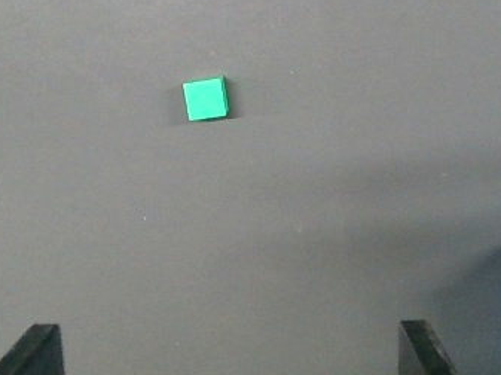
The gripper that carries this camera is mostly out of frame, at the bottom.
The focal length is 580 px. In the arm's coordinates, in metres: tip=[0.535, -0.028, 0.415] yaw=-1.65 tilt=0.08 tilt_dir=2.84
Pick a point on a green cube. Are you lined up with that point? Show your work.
Green cube: at (205, 97)
Where the gripper would land: (266, 136)
Error right in the picture ≈ -0.055 m
Error up in the picture ≈ 0.043 m
Picture right, in the arm's axes = (cos(yaw), sin(yaw)) = (cos(-1.65), sin(-1.65)) = (-0.079, -0.997)
Picture up, in the arm's axes = (-sin(yaw), cos(yaw)) = (0.997, -0.079)
Move = error right × picture right + error up × picture up = -0.055 × (-0.079, -0.997) + 0.043 × (0.997, -0.079) = (0.047, 0.051) m
Goal = tip + move = (0.535, -0.028) + (0.047, 0.051) = (0.582, 0.023) m
Distance to move = √(0.047² + 0.051²) = 0.069 m
Lined up (within 0.02 m)? 0.069 ≥ 0.02, so no
